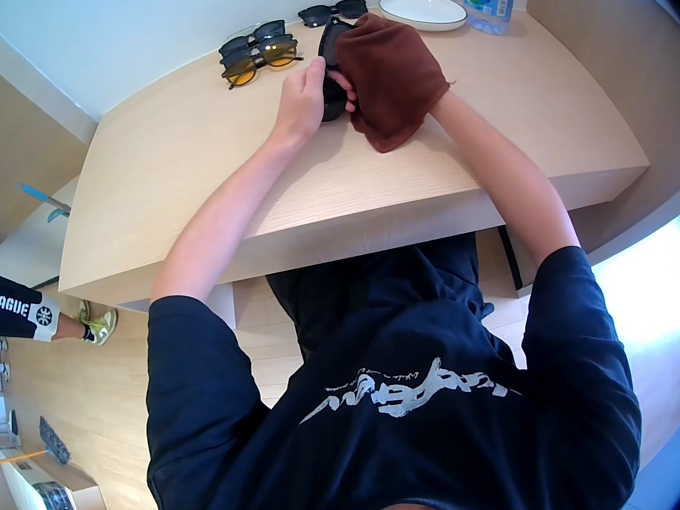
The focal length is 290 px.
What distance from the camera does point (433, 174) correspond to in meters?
0.32

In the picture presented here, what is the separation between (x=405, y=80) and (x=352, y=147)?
11.0 centimetres

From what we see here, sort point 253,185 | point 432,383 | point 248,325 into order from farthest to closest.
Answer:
1. point 248,325
2. point 253,185
3. point 432,383

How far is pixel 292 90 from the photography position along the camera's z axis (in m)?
0.28

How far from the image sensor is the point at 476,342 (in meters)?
0.37

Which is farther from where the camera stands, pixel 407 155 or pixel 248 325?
pixel 248 325

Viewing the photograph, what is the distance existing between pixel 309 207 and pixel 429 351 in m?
0.23

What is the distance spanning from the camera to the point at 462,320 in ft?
1.30

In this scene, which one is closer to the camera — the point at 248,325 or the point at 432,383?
the point at 432,383

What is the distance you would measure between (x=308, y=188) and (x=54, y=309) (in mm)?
1303

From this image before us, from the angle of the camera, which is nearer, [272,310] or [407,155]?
[407,155]

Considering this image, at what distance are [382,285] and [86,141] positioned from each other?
30.12 inches

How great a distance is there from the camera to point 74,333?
1015 millimetres

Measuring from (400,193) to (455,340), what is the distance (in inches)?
8.30

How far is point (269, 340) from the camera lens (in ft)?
3.50

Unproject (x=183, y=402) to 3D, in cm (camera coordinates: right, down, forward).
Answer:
(-13.5, 13.3, 20.5)

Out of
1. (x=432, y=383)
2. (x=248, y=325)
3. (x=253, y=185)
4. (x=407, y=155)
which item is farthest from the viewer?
(x=248, y=325)

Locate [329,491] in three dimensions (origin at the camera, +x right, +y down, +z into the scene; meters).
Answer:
(-0.002, 0.169, 0.156)

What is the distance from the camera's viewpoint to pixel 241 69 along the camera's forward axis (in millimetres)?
411

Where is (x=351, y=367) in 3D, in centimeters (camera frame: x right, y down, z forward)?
(1.6, 13.2, 32.4)

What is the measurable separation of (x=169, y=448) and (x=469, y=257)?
0.58 m

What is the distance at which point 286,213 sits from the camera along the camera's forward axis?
32.4 centimetres

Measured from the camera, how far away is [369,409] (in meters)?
0.24
